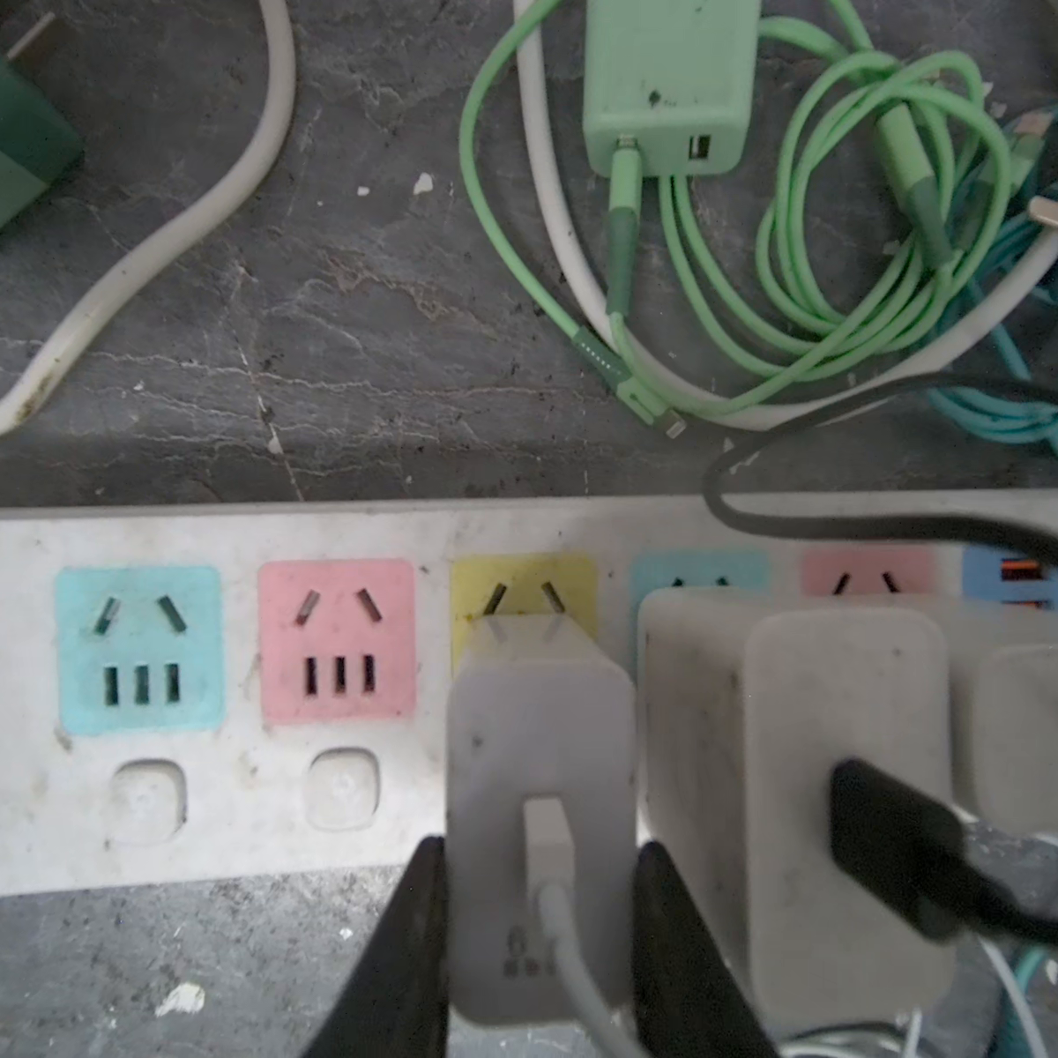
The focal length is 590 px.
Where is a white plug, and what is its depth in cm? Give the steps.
Position in the image: (540, 699)
Edges: (447, 820), (634, 819)
Apparent span = sqrt((634 - 447)^2 + (820 - 819)^2) = 187 px
Physical span: about 2.7 cm
Distance = focal length * physical span / apparent span = 590 * 2.7 / 187 = 8.5 cm
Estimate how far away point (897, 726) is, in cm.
8.5
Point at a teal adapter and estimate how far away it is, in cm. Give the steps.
Position in the image: (668, 53)
Edges: (584, 88), (752, 88)
Apparent span = 752 - 584 = 168 px
Physical span: about 3.9 cm
Distance = focal length * physical span / apparent span = 590 * 3.9 / 168 = 13.7 cm
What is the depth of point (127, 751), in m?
0.130
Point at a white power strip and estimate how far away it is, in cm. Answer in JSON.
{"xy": [99, 725], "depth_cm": 12.9}
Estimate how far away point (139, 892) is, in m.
0.159
